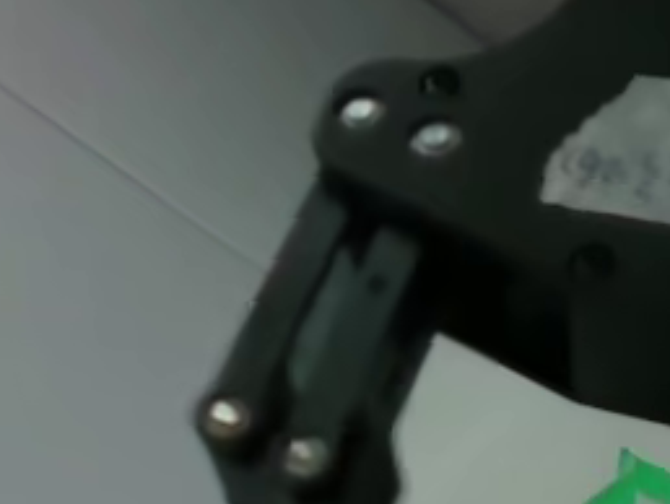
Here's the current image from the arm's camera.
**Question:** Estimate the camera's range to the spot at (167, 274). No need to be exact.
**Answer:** About 746 mm.

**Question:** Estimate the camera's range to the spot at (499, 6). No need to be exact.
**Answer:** About 1055 mm.

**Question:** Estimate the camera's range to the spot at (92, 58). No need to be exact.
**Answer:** About 793 mm.

